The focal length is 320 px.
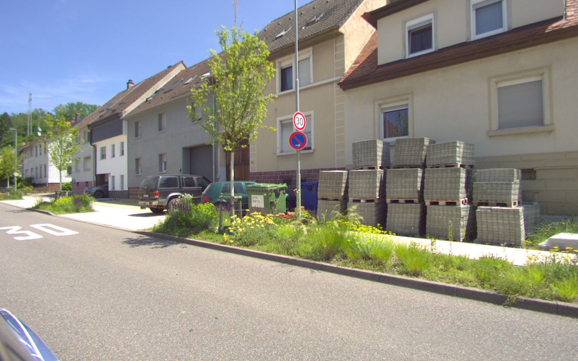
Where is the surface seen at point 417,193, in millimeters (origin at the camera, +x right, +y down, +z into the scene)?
(3235, 315, 8171)

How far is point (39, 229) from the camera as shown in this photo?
1080cm

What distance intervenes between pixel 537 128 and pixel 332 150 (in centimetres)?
665

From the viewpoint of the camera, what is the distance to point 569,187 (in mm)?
8559

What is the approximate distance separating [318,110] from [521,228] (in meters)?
8.78

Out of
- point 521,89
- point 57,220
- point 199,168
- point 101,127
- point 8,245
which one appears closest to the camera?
point 8,245

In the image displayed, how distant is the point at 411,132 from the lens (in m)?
11.2

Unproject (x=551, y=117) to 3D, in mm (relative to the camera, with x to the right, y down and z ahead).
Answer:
(7110, -1661, 8827)

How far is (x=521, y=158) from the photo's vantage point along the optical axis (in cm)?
923

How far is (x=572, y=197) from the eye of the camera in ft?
28.0

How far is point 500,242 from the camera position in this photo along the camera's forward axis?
689 cm

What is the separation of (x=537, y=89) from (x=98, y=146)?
108 feet

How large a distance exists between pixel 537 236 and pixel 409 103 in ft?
18.6

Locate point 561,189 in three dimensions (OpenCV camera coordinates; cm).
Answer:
(722, 24, 865)

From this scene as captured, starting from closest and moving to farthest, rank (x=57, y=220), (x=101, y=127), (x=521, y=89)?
(x=521, y=89), (x=57, y=220), (x=101, y=127)

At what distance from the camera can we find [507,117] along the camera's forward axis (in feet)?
31.5

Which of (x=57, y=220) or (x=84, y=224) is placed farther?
(x=57, y=220)

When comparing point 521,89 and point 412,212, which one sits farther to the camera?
point 521,89

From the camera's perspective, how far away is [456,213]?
295 inches

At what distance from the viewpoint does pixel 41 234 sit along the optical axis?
382 inches

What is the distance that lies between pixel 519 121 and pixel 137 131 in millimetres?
24474

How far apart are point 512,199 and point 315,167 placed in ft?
25.0

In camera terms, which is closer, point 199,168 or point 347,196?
point 347,196
